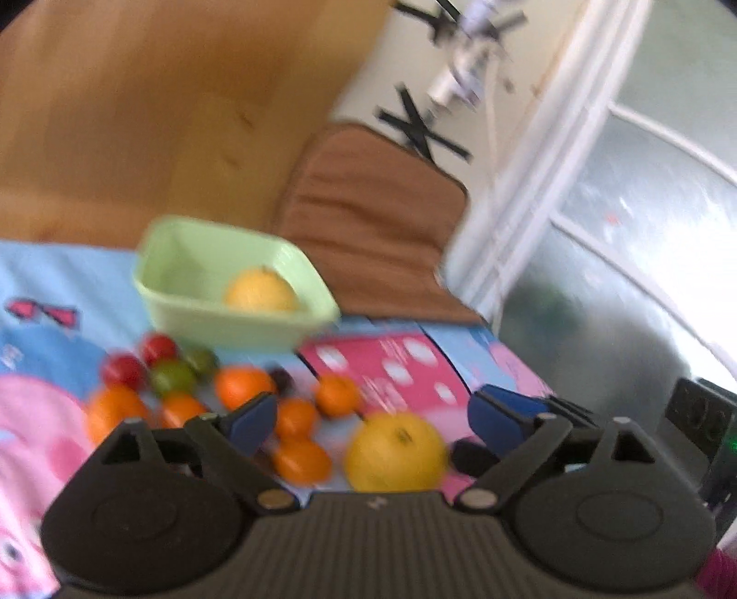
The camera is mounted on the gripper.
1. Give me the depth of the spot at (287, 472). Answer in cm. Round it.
19
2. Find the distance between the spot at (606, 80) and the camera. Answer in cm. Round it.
46
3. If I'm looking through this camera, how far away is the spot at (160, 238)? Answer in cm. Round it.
29
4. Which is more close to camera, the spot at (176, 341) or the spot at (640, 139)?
spot at (176, 341)
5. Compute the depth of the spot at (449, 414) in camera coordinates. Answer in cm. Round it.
33
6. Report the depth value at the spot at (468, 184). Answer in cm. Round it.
63
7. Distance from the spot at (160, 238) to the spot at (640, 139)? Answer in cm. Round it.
77
